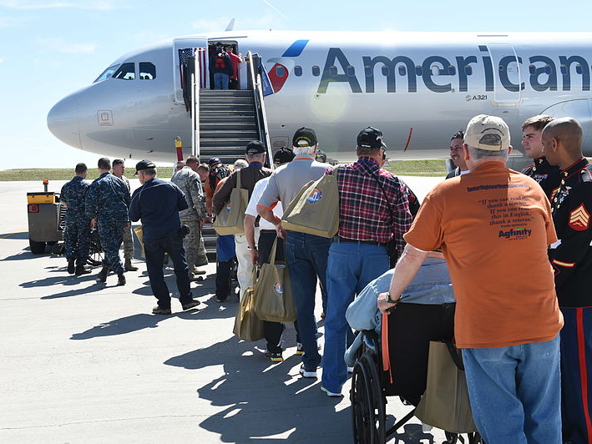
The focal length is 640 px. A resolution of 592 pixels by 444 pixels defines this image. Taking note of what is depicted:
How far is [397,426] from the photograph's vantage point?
3120mm

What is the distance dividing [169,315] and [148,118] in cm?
770

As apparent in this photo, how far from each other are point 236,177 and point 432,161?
6346cm

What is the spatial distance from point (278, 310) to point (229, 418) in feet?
3.26

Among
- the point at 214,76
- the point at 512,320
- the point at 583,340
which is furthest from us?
the point at 214,76

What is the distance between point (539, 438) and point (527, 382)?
0.26 meters

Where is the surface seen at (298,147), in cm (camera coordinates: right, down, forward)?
(2, -58, 492)

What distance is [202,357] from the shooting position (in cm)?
539

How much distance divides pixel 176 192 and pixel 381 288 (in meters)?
4.16

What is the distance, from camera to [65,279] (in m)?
9.15

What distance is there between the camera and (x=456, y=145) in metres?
5.35

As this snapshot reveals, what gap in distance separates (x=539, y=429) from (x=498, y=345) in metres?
0.44

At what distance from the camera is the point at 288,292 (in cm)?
486

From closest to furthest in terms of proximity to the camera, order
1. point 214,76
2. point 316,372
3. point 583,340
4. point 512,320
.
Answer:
1. point 512,320
2. point 583,340
3. point 316,372
4. point 214,76

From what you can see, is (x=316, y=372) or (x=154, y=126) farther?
(x=154, y=126)

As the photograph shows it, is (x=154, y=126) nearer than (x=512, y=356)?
No

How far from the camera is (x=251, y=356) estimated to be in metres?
5.42

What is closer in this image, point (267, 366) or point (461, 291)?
point (461, 291)

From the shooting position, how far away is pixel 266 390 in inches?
181

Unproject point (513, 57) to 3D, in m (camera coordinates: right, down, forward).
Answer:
(5.14, -3.91, 15.01)

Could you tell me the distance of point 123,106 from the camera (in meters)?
13.6

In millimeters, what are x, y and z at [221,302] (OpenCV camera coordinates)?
(-865, 938, 7419)

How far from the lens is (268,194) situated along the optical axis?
194 inches
